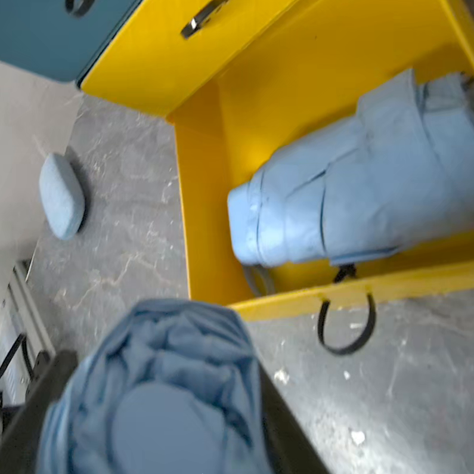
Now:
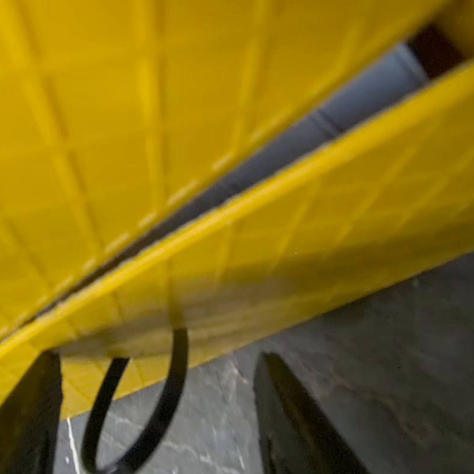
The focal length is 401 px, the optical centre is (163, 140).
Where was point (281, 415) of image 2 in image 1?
on the gripper
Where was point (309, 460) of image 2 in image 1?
on the gripper
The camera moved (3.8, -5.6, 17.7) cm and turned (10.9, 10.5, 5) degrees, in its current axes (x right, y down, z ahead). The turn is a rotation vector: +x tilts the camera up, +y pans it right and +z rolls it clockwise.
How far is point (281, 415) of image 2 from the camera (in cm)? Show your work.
Same point in image 1: it moves with the camera, so can't triangulate
Depth ≈ 7.8 cm
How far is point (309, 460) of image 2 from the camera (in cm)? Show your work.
Same point in image 1: it moves with the camera, so can't triangulate
Depth ≈ 6.5 cm
